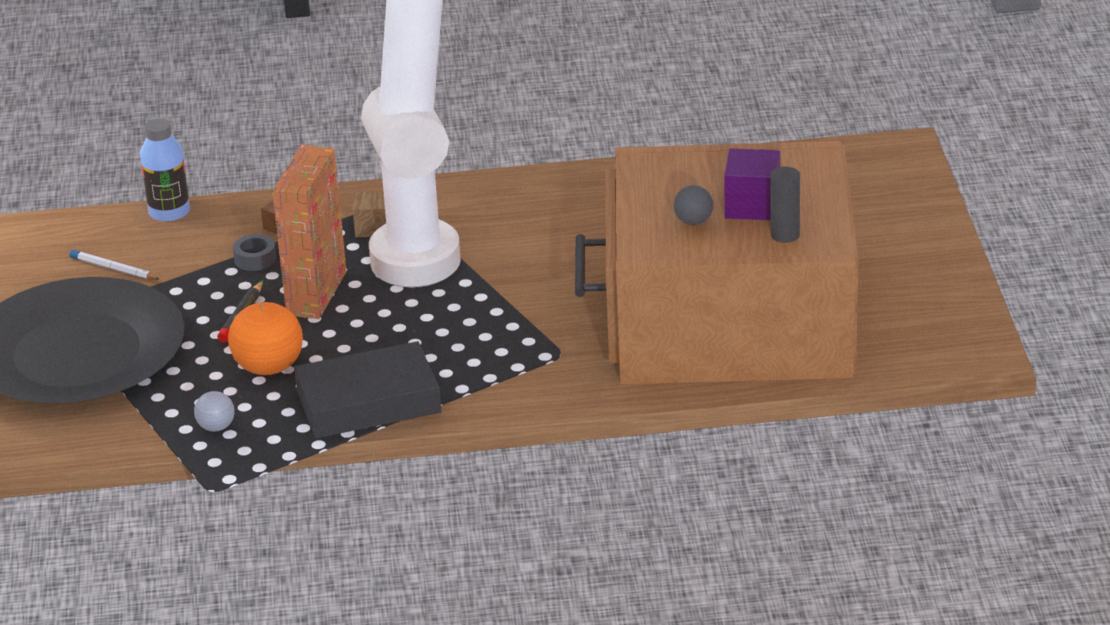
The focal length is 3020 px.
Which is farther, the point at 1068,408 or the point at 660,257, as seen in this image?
the point at 1068,408

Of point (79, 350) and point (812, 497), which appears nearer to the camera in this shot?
point (79, 350)

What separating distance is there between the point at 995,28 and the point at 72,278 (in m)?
2.36

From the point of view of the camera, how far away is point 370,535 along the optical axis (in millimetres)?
4242

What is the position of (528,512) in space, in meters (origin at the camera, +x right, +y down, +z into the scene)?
(-0.038, 0.283, 4.270)

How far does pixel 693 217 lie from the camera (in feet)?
10.60

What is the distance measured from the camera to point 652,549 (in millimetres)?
4191

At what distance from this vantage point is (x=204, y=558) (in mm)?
4216

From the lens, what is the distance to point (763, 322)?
3.23 meters

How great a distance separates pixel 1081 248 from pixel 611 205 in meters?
1.63

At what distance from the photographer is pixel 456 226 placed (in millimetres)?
3551

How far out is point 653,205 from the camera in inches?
129.53

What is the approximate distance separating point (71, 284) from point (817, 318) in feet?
2.83

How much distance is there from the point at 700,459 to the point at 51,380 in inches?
50.96

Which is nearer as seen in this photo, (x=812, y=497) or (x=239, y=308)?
(x=239, y=308)

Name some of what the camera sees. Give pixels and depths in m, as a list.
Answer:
- marker (242, 305): 3.404 m
- box (367, 389): 3.226 m

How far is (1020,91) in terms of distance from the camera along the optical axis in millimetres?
5162

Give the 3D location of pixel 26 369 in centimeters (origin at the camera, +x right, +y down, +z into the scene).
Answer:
(-58.4, 6.3, 333.7)
